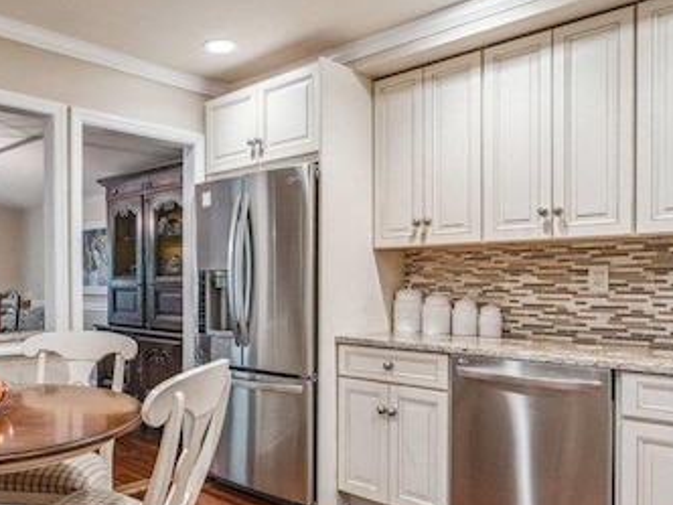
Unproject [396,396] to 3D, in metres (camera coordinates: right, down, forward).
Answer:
(0.26, 0.67, 2.84)

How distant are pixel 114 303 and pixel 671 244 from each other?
4.12m

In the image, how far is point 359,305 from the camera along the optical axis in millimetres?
3224

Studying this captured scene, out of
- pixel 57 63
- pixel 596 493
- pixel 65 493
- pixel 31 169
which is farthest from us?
pixel 31 169

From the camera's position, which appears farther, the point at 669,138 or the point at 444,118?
the point at 444,118

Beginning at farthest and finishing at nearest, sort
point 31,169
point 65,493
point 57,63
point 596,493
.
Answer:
point 31,169
point 57,63
point 596,493
point 65,493

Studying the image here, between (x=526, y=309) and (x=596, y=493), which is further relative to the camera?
(x=526, y=309)

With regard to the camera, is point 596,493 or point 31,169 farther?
point 31,169

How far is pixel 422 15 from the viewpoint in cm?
298

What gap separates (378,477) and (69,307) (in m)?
1.71

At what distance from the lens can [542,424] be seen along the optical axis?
2.42m

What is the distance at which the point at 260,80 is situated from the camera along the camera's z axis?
3.65 metres

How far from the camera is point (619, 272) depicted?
2892mm

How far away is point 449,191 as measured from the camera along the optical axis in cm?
308

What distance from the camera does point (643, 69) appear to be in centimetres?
261

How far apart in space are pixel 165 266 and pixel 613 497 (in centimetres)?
343

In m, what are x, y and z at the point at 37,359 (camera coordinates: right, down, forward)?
(-1.42, 0.51, 2.66)

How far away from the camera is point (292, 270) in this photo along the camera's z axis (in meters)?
3.00

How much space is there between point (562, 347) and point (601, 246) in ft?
1.70

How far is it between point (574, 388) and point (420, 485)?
82 cm

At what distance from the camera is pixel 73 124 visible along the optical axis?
294 centimetres

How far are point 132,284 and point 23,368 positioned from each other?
7.61 feet

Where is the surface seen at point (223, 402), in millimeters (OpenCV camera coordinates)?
(-320, 424, 1656)
